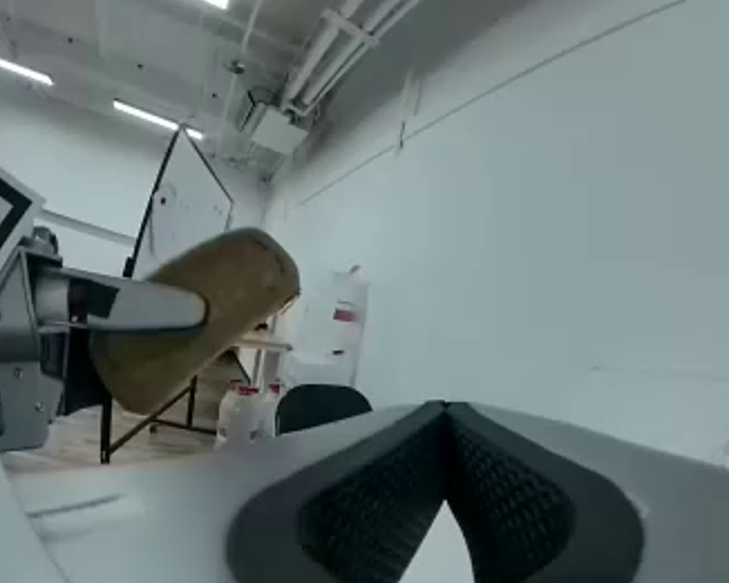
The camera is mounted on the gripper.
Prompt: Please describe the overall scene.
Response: The view looks upward across an indoor workspace with pale walls, exposed ceiling pipes and strip lights. Two dark textured gripper fingers meet at the bottom, while a grey mechanical device appears at the left beside a brown rounded object. A whiteboard, a dark chair back and white containers with red caps are visible in the background.

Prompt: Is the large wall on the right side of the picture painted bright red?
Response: No, it is white.

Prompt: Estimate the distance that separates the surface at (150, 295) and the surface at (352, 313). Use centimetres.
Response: 159 cm.

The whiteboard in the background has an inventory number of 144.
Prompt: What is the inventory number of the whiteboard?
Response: The inventory number of the whiteboard is 144.

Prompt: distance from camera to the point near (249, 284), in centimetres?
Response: 25 cm.

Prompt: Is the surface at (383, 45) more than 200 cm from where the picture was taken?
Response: Yep.

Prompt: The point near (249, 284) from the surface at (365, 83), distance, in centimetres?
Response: 302 cm.

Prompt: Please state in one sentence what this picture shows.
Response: The picture shows a robot gripper's dark textured fingers in the foreground, with another mechanical arm and a brown rounded object at the left of a white-walled room.

